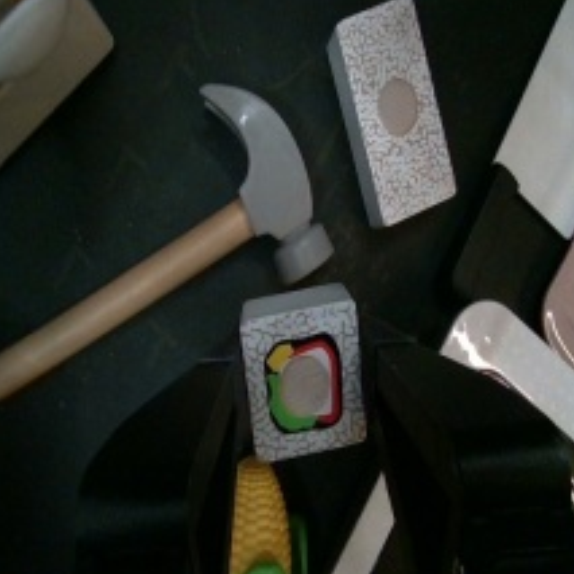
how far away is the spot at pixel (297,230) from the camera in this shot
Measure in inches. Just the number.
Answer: 7.2
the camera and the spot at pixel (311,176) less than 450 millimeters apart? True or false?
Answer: True
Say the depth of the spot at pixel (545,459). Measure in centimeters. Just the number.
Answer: 7.2
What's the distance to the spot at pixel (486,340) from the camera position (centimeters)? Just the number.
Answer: 17.7
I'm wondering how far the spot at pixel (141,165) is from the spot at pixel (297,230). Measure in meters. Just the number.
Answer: 0.076
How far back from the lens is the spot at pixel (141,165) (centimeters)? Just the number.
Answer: 19.3
